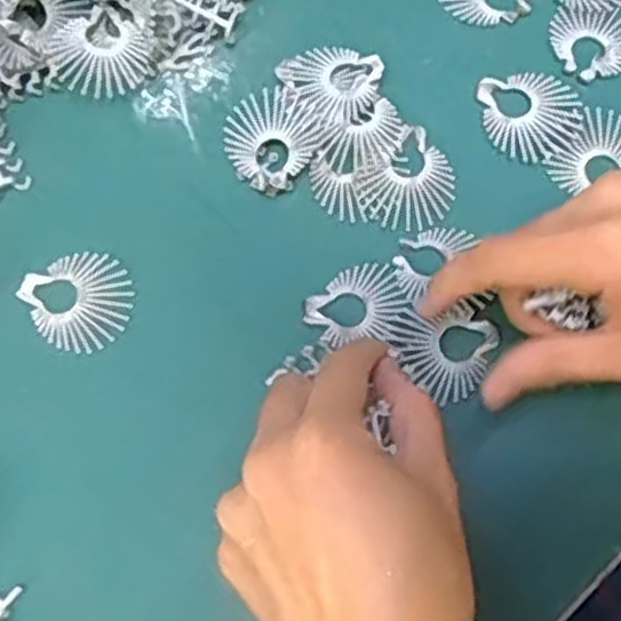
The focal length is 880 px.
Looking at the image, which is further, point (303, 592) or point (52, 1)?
point (52, 1)

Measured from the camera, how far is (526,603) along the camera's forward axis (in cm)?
32.5

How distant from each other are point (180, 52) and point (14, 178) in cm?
8.9

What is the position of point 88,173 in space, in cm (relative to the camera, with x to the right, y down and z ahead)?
(-9.4, -5.9, 38.0)

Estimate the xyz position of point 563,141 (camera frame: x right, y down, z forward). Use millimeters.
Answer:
(106, -71, 357)

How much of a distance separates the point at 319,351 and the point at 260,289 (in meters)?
0.038

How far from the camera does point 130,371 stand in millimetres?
363

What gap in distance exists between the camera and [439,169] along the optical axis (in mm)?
361

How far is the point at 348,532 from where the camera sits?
24.9 centimetres

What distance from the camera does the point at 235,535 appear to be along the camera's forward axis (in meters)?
0.273

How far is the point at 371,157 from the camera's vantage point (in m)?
0.362

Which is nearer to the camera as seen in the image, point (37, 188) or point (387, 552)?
point (387, 552)

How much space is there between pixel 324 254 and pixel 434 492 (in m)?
0.125

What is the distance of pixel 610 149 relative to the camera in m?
0.354

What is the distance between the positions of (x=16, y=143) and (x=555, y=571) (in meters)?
0.281

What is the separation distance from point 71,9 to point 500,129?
0.631 ft

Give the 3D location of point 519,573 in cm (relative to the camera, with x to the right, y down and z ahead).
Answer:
(8.0, 9.9, 33.1)

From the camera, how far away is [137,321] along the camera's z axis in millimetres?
365

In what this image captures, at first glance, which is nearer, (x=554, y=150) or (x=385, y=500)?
(x=385, y=500)

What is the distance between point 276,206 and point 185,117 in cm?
6.0

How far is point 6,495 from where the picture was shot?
0.353m
